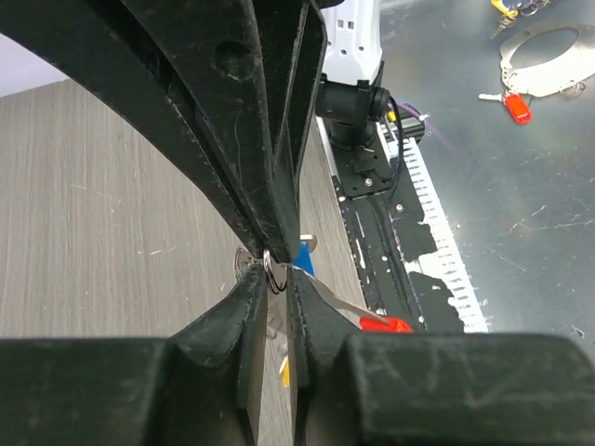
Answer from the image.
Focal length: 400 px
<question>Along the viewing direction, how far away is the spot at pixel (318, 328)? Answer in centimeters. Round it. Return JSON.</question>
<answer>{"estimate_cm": 9}</answer>
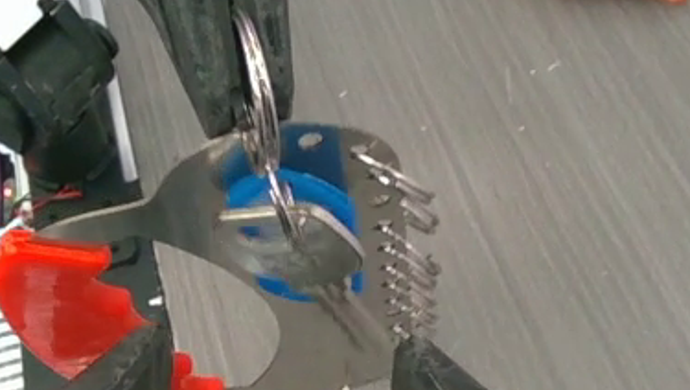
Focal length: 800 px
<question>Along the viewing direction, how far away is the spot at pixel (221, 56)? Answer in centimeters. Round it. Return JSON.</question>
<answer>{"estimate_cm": 12}</answer>
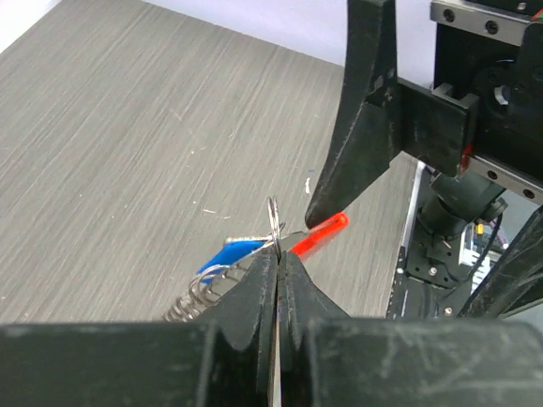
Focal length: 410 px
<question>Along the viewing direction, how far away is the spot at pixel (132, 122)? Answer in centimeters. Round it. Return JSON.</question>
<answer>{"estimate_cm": 63}</answer>
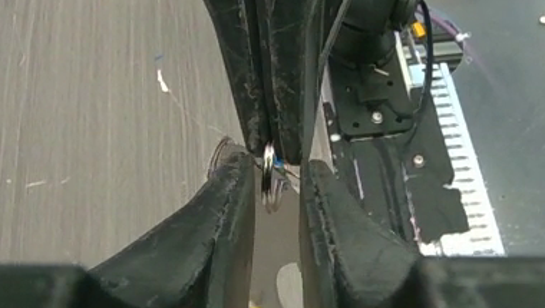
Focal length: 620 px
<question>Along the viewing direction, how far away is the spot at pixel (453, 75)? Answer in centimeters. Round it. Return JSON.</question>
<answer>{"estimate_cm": 60}</answer>
